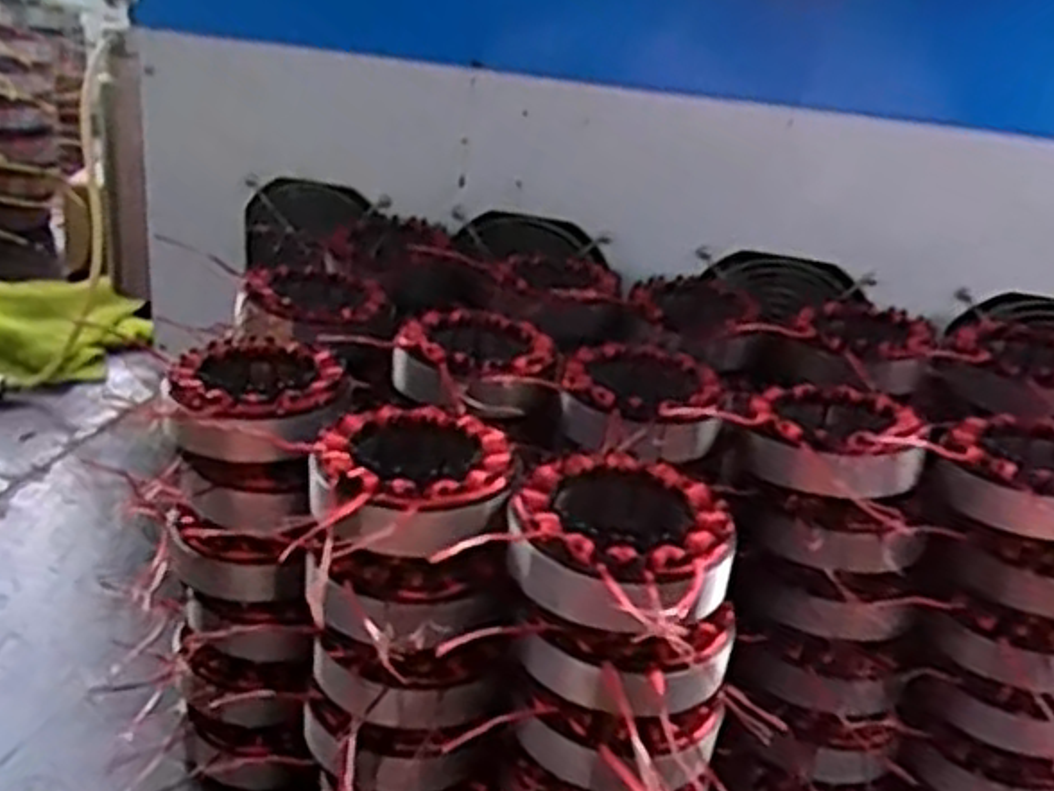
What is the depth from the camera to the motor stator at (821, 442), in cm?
54.1
